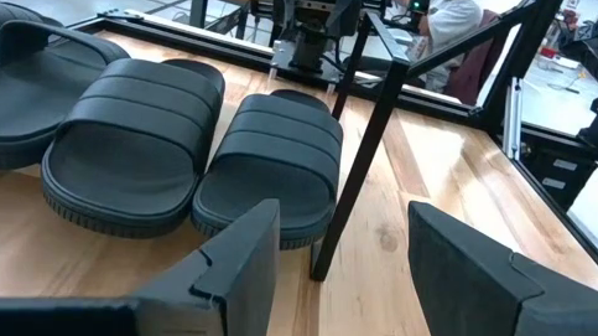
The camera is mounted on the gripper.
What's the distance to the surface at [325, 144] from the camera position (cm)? 30.4
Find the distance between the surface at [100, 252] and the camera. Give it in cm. 29.8
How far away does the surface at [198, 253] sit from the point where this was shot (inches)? 3.0
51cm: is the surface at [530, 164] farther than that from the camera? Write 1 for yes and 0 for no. 1
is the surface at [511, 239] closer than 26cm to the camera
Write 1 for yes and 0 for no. 0
